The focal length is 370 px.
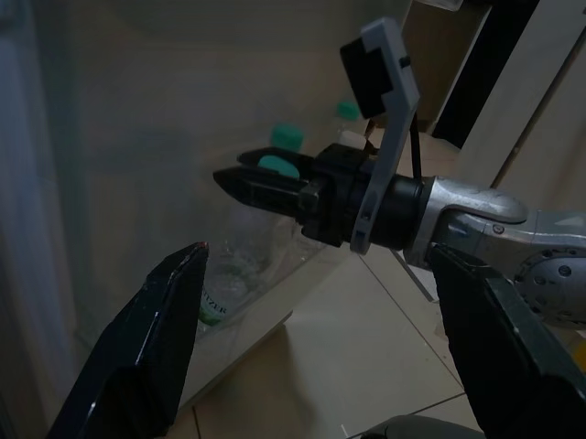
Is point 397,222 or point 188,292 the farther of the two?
point 397,222

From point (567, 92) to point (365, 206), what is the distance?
945mm

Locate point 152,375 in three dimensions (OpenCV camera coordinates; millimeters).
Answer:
(-27, 30, 68)

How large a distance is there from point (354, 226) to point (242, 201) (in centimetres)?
7.4

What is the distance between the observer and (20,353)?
243mm

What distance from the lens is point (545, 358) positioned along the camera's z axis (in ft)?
0.210

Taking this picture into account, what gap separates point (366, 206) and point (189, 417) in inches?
24.40

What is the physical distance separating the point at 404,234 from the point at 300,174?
0.081m

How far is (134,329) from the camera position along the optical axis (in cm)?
7.1

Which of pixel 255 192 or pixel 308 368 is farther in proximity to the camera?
pixel 308 368

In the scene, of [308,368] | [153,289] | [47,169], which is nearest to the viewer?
[153,289]

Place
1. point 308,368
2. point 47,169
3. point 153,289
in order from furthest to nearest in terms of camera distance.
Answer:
point 308,368 → point 47,169 → point 153,289

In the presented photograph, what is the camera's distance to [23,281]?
216 millimetres

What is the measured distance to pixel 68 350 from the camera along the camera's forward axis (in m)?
0.248

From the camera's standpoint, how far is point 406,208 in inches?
8.47

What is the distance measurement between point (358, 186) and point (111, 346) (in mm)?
174

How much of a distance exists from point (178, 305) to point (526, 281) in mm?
195

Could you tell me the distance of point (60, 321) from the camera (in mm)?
233

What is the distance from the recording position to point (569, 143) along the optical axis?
87.9 cm

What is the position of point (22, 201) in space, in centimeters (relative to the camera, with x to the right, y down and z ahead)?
(-13.7, -0.7, 18.4)

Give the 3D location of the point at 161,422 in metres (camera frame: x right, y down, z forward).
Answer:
(-0.027, 0.042, 0.075)

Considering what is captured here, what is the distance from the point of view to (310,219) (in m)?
0.221

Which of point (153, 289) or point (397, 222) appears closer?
point (153, 289)
